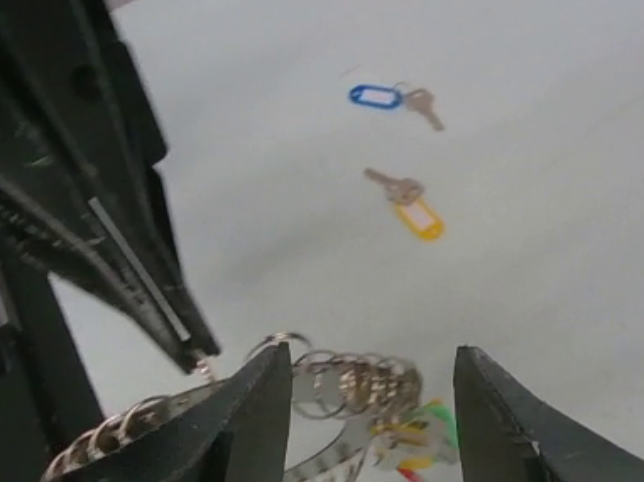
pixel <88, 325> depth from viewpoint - 52 centimetres.
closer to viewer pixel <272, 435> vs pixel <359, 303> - Pixel <272, 435>.
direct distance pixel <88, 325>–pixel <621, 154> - 43 centimetres.
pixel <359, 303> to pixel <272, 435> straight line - 36 centimetres.
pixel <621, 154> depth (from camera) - 51 centimetres.
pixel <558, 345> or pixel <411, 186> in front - Pixel <558, 345>.
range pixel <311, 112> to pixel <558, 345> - 30 centimetres.
